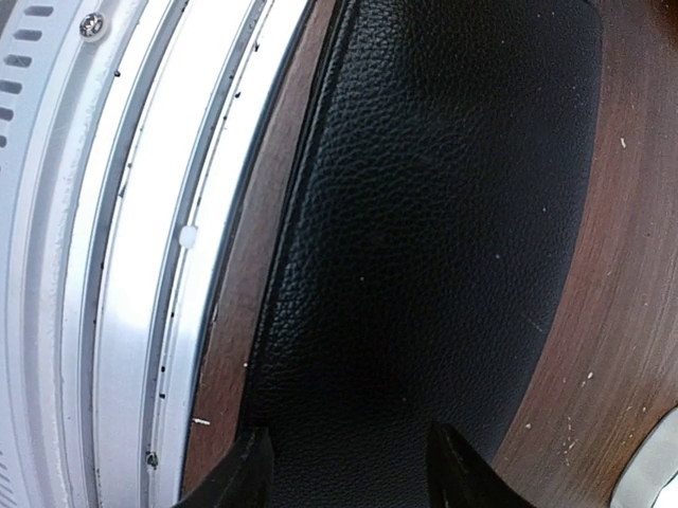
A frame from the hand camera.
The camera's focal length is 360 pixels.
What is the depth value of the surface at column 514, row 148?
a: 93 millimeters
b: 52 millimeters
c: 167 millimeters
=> a
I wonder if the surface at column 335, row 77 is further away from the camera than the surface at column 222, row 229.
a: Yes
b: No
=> b
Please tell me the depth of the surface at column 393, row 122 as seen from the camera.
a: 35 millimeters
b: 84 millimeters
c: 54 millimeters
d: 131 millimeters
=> b
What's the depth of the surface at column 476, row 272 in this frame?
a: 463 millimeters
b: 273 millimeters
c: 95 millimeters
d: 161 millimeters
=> c
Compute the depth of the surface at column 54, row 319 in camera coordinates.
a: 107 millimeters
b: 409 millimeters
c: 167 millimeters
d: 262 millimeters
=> a
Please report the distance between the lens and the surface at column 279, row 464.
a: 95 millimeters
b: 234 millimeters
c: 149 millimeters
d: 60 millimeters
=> a
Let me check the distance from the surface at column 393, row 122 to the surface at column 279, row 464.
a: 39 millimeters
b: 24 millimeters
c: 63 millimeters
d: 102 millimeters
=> d
